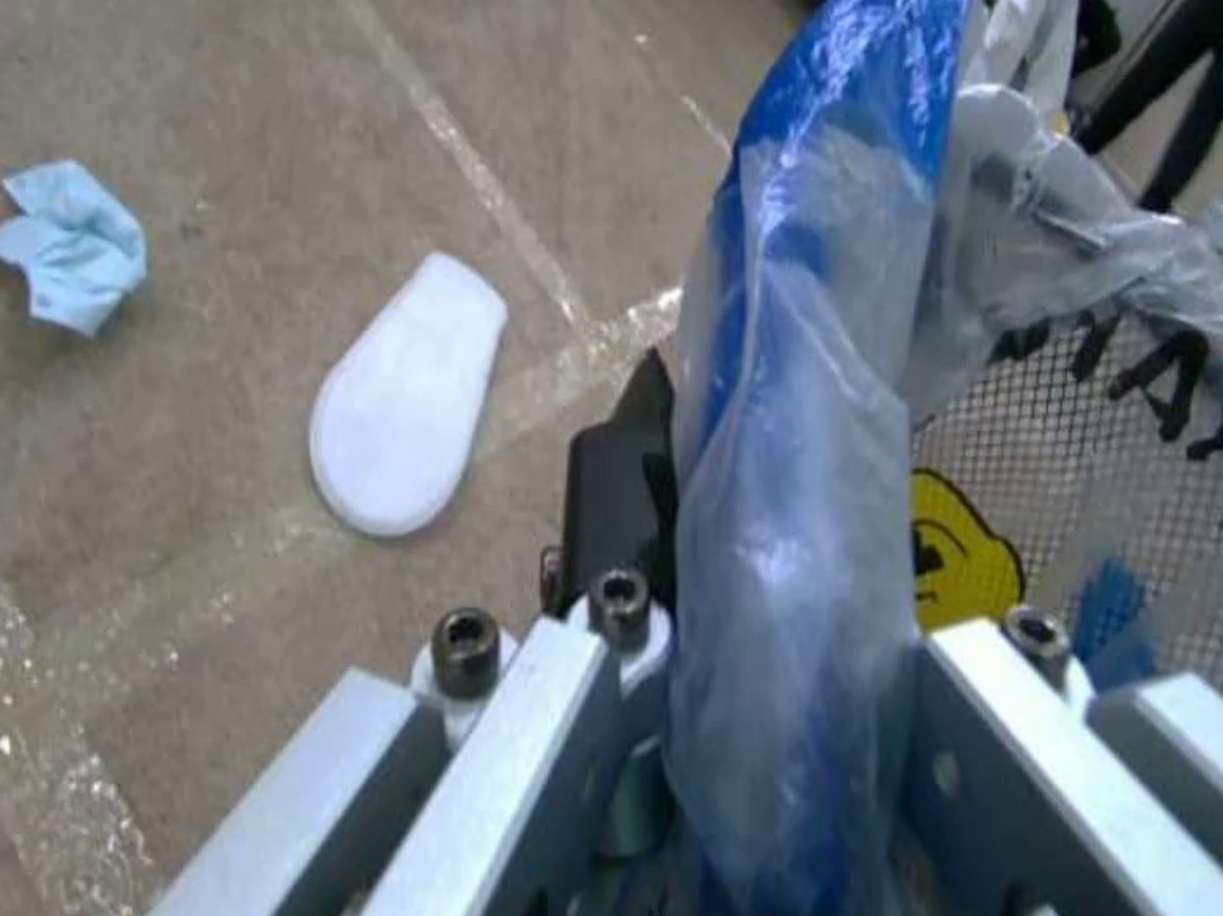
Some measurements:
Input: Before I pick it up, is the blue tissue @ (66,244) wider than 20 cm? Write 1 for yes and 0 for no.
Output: 0
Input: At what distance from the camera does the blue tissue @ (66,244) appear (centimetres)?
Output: 48.3
